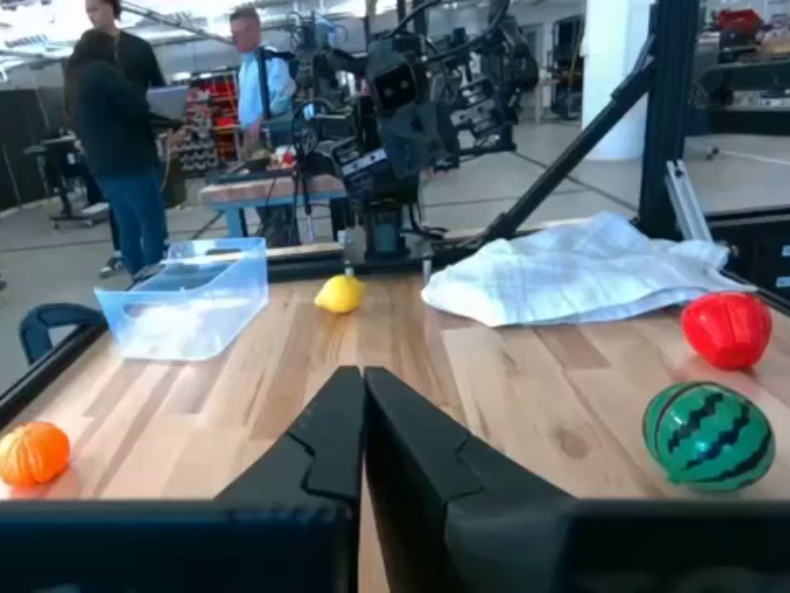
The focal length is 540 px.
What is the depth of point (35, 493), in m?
0.39
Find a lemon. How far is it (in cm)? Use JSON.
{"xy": [338, 298], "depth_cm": 62.9}
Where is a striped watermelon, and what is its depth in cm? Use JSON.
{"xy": [706, 429], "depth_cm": 29.4}
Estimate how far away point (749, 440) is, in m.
0.28
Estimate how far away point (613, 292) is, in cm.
53.9
